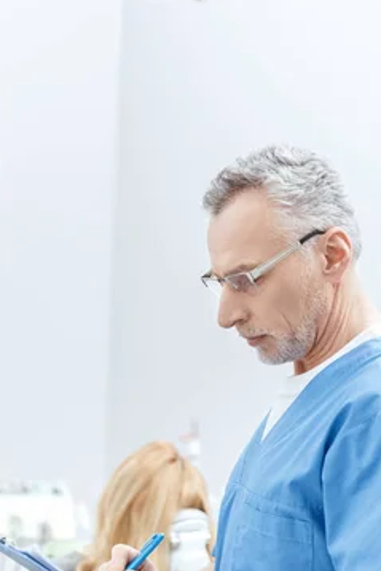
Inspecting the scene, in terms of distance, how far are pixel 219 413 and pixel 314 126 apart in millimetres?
914

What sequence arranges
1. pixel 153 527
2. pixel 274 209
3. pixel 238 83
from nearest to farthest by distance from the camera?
pixel 274 209
pixel 153 527
pixel 238 83

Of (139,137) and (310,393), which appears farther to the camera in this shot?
(139,137)

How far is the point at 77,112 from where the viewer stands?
13.1ft

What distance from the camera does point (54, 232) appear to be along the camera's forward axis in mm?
3964

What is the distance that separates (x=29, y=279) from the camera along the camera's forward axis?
154 inches

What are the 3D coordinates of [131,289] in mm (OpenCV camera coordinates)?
(-197, 13, 4023)

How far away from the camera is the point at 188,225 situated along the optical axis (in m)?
3.80

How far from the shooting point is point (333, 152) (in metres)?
3.31

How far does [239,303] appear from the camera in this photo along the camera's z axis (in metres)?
1.29

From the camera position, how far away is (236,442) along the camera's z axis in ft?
11.8

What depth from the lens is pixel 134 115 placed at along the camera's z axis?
405cm

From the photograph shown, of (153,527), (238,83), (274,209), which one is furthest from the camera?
(238,83)

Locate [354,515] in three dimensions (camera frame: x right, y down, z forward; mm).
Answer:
(156, 218, 1135)

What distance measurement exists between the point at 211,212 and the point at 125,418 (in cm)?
277

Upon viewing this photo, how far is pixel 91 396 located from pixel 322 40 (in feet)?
4.77

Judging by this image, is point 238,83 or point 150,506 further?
point 238,83

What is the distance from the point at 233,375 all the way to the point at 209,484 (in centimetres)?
35

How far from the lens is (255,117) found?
11.7ft

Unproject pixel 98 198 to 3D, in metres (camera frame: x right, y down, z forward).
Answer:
(-0.31, -0.29, 4.07)

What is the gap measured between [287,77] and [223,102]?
11.3 inches

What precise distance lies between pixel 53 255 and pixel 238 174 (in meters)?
2.72

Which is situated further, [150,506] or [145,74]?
[145,74]
